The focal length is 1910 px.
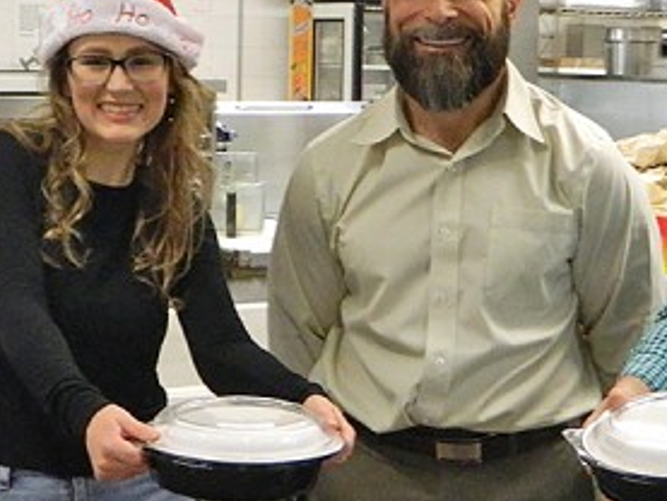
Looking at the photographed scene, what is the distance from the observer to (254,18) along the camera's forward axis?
33.4 feet

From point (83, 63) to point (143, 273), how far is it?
0.29 metres

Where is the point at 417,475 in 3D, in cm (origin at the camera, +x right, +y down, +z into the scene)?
(12, 32, 270)

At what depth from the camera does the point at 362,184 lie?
9.16 feet

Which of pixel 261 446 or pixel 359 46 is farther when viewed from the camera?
pixel 359 46

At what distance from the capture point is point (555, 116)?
9.21ft

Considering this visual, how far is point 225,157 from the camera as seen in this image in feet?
20.6

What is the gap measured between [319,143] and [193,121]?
0.92ft

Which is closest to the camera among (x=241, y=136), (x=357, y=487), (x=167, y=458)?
(x=167, y=458)

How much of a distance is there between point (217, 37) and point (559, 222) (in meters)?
7.49

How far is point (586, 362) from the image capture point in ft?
9.31

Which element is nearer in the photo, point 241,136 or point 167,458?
point 167,458

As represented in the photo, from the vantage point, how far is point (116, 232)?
2.54m

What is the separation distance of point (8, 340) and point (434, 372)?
0.63m

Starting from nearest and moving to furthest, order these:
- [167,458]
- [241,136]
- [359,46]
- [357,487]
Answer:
1. [167,458]
2. [357,487]
3. [241,136]
4. [359,46]

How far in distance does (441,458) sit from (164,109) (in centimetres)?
62

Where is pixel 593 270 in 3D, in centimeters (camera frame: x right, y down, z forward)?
(37, 3, 275)

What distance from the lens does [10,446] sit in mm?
2471

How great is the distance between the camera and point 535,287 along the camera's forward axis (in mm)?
2723

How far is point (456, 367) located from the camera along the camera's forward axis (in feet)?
8.78

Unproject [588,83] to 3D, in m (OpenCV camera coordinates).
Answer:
(1.12, -0.74, 8.39)

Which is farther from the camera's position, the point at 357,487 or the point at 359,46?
the point at 359,46

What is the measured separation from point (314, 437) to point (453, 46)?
60 cm
